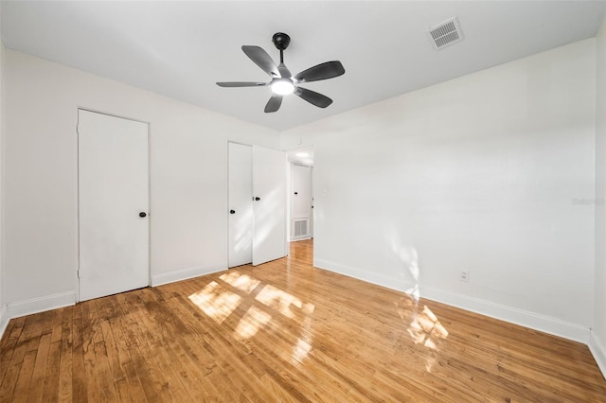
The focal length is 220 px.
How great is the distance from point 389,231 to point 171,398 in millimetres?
2753

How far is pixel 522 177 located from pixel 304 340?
2594mm

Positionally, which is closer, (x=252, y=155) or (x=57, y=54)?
(x=57, y=54)

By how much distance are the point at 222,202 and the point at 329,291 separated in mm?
2199

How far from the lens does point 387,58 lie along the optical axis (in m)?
2.20

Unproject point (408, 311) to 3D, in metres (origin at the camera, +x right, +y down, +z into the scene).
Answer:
(1.15, 1.20, 2.41)

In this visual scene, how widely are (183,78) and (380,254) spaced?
337 centimetres

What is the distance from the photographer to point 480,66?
2.31 metres

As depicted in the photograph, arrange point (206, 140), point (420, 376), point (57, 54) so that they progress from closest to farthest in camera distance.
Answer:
point (420, 376), point (57, 54), point (206, 140)

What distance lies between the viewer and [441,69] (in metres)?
2.37

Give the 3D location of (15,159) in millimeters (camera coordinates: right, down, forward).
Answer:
(-2813, -412, 2164)

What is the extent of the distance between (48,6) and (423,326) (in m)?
4.05

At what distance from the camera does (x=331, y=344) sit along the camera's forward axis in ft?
6.03

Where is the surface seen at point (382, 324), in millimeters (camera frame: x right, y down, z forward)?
(767, 1199, 2145)

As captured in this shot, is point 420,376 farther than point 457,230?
No

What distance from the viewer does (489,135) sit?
2.34m

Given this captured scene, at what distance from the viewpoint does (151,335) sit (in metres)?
1.95

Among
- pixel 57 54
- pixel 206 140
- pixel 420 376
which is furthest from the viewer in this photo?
pixel 206 140

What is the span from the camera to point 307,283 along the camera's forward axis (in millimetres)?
3158

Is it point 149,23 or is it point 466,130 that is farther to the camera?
point 466,130

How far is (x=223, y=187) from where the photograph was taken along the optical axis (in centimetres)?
371

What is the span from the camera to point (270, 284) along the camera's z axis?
10.2ft

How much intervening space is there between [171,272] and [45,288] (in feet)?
3.83
